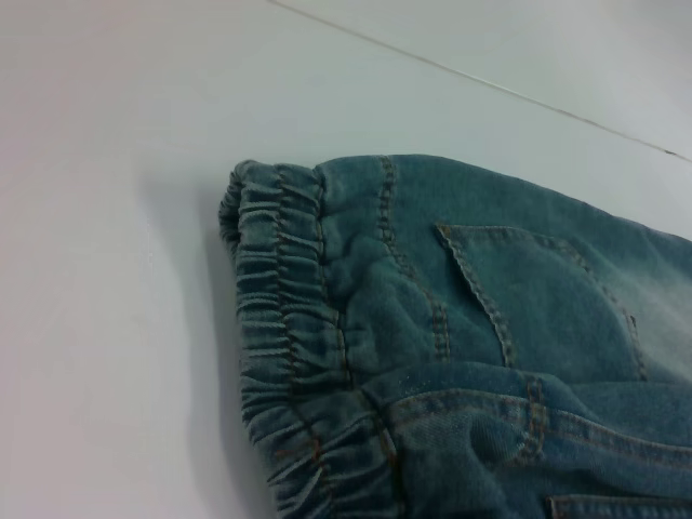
Point (282, 439) sits 0.24m from the camera.
Along the camera's viewing axis, point (48, 104) is 0.29m out.
Between point (406, 438) and point (279, 200), the greater distance from the camera belongs to point (279, 200).
Point (362, 144) lies at a distance from point (71, 129) of about 0.17m.
Between point (233, 150) and point (362, 144), the more distant from the lens is point (362, 144).
Point (71, 129) is at a depth of 0.29m.
